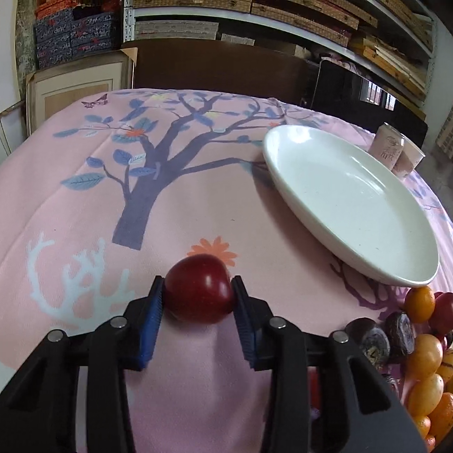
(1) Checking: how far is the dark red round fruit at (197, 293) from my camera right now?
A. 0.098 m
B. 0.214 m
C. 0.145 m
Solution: A
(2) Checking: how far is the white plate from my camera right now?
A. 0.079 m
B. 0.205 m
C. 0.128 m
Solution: B
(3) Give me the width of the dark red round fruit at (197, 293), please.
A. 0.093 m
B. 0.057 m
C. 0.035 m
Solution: C
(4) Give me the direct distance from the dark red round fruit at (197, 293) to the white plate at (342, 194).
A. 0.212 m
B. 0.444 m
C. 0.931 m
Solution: A
